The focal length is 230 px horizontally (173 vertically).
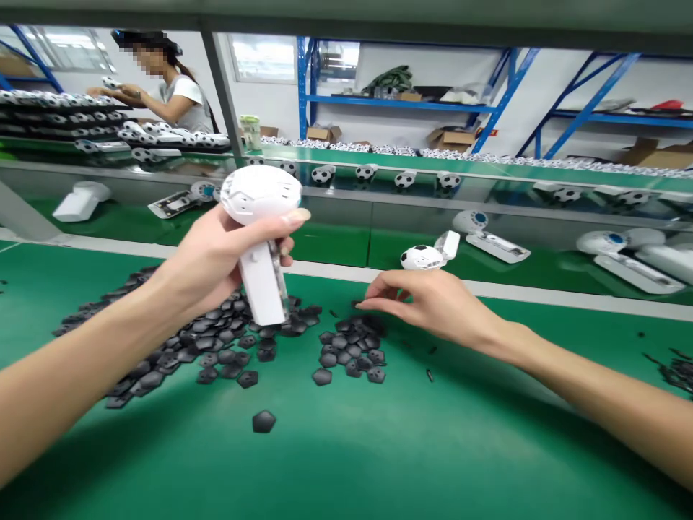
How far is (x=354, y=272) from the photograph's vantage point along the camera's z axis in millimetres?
379

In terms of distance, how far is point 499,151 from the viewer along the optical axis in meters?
2.560

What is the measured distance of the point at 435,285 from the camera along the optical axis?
0.714ft

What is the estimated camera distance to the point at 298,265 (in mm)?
371

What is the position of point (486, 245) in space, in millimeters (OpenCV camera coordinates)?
(282, -40, 480)

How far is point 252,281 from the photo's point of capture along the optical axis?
17.7 cm

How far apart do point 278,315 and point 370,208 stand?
49.8cm

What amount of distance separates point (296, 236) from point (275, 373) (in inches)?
12.34

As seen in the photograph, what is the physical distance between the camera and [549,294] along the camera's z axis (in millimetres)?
381

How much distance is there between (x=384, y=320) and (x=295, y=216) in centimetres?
22.2

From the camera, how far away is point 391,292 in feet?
0.919

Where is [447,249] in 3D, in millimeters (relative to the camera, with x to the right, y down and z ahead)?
(174, -24, 405)

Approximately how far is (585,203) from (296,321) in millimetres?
1273

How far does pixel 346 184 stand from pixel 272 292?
768 mm

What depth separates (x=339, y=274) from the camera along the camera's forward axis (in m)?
0.372

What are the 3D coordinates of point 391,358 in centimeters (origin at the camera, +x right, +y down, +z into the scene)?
(5.0, 14.8, 26.3)

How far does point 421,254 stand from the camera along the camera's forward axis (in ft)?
1.202
